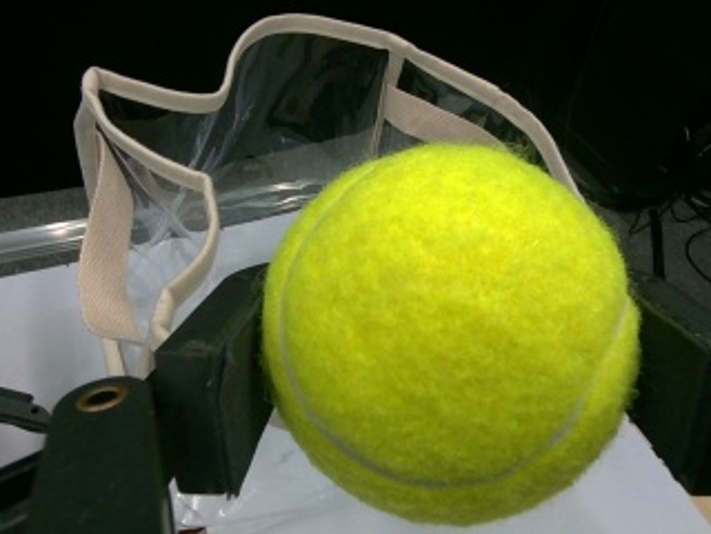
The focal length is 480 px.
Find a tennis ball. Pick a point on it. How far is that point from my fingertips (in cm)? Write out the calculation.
Where the fingertips would meet: at (437, 294), depth ~ 11.2 cm
Tennis ball: at (449, 312), depth ~ 6.5 cm
Forward = object depth - fingertip depth = 6.5 - 11.2 = -4.7 cm
Right of the fingertips ~ -0.2 cm
Down from the fingertips ~ 0.0 cm
Distance = sqrt(forward**2 + right**2 + down**2) = sqrt((-4.7)**2 + (-0.2)**2 + 0.0**2) = 4.7 cm
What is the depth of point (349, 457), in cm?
7.2
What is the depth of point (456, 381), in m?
0.065
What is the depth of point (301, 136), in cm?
37.6
